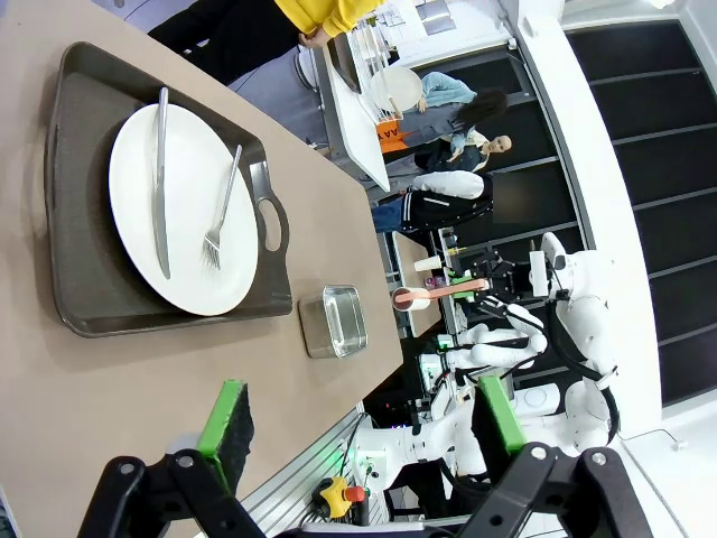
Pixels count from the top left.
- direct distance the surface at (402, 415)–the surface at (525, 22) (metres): 4.66
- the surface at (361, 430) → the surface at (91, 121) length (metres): 1.06
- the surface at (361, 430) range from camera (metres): 1.15
